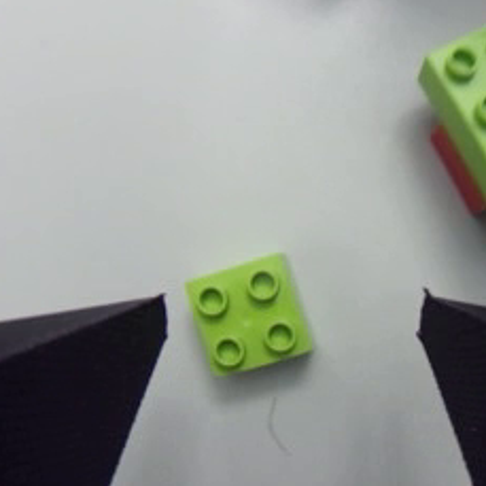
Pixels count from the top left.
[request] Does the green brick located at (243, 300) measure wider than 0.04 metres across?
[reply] no
